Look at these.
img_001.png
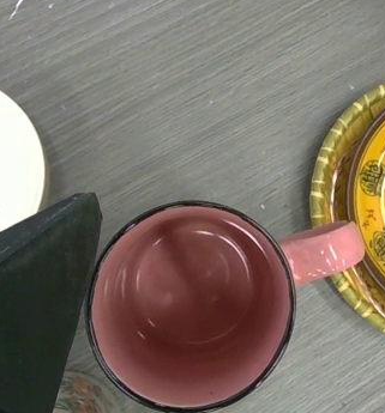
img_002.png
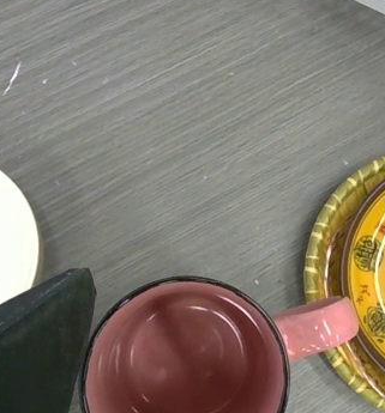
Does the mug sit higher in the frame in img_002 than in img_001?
no

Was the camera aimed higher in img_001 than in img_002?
no

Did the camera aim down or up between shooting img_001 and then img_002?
up

